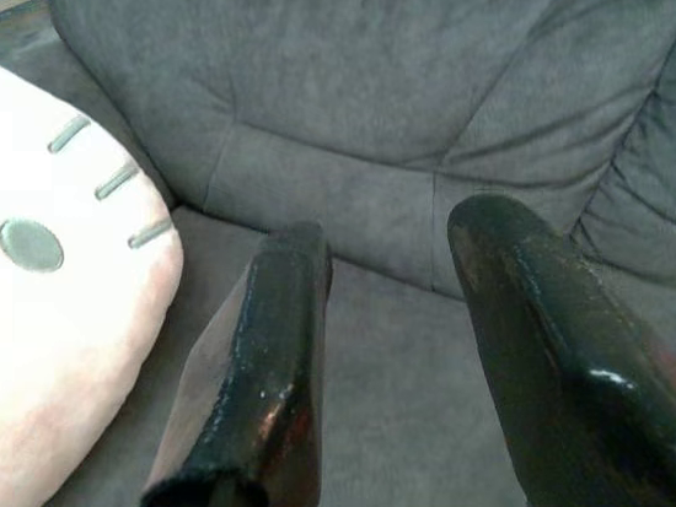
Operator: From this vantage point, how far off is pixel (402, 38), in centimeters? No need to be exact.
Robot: 44 cm
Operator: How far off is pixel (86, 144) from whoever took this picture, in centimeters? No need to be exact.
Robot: 39 cm
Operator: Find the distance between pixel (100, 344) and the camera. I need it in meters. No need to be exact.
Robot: 0.34 m
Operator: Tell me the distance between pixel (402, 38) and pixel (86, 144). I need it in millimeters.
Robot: 283 mm
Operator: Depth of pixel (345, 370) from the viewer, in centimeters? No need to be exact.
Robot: 45 cm
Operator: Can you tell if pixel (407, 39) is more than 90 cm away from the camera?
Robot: no
